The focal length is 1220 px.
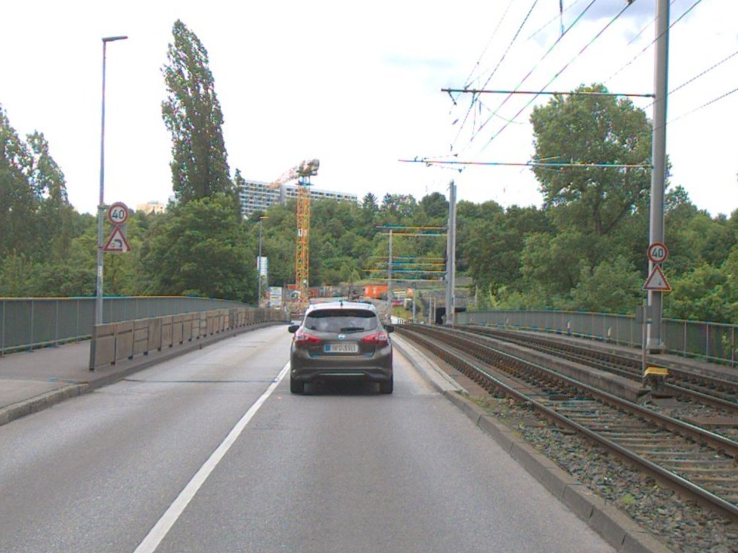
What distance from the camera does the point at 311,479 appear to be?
10788 millimetres

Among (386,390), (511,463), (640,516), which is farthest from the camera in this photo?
(386,390)

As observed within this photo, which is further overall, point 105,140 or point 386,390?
point 105,140

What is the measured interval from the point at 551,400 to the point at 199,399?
5.80 metres

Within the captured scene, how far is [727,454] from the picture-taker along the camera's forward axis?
547 inches

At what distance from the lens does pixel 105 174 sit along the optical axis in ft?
117

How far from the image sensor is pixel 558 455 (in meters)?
12.0

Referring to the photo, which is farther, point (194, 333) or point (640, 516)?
point (194, 333)

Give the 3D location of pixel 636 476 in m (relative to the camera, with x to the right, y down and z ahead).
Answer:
(2.56, 1.83, 11.68)

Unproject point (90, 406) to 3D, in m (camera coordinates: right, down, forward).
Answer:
(-4.14, 1.83, 18.04)

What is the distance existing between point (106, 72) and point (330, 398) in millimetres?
19308

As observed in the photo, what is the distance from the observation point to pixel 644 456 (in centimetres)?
1329

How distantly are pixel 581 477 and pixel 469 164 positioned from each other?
86.0 ft

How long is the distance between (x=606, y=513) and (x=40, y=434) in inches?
319

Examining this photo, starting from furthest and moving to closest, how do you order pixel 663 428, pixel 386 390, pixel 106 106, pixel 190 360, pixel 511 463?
pixel 106 106 → pixel 190 360 → pixel 386 390 → pixel 663 428 → pixel 511 463

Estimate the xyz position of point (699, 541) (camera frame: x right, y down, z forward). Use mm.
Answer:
(2216, 1696, 8161)

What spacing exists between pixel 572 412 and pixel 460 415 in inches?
89.0

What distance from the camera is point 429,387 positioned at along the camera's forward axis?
22504 millimetres

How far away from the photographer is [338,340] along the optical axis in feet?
65.2

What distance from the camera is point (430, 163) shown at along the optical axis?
1414 inches

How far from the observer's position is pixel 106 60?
35.7 meters

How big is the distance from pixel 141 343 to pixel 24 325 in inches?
106

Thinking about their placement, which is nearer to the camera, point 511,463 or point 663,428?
point 511,463
